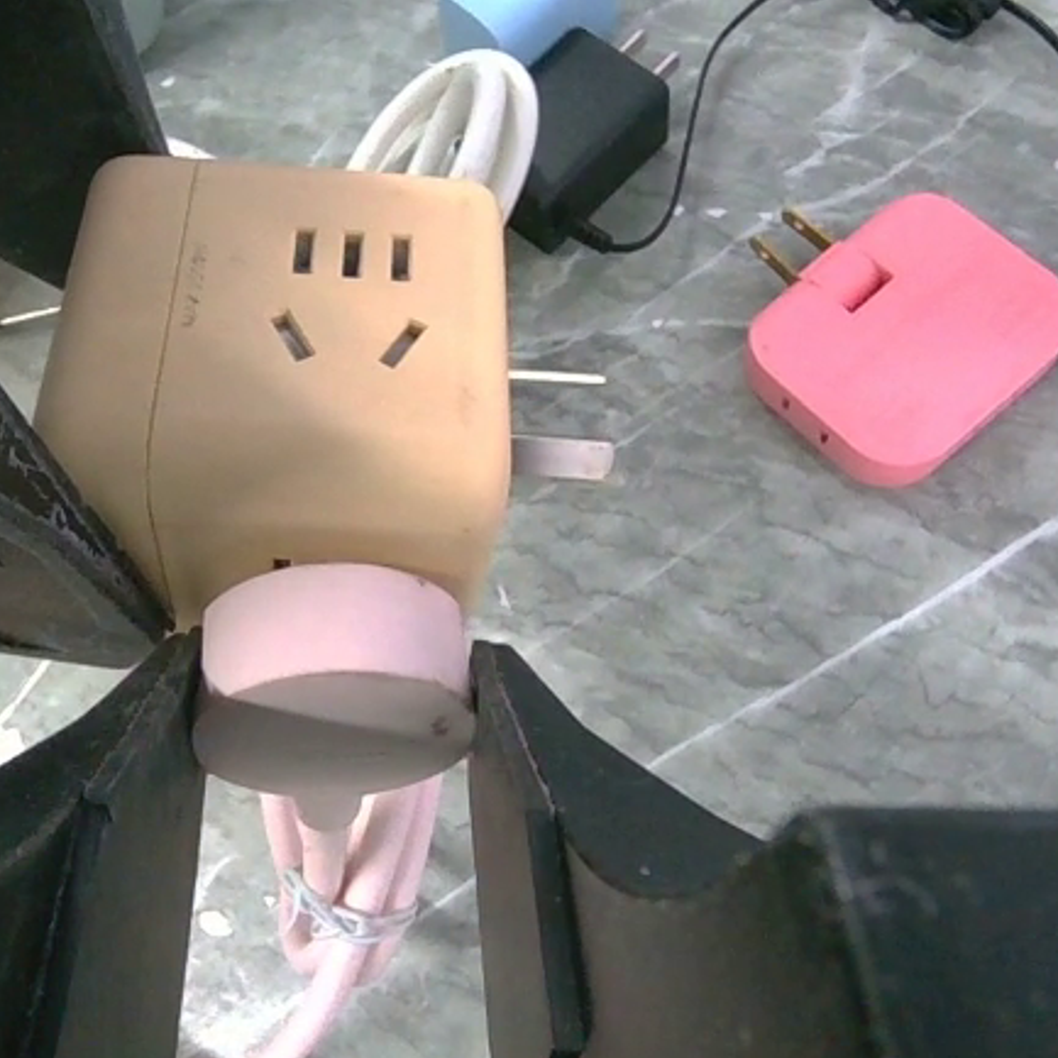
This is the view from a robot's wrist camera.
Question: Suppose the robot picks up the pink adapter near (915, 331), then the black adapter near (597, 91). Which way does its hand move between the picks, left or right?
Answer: Left

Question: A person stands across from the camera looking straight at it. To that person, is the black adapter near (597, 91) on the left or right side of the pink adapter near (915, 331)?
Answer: Right

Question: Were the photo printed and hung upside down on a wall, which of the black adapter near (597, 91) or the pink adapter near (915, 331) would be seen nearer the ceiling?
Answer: The pink adapter

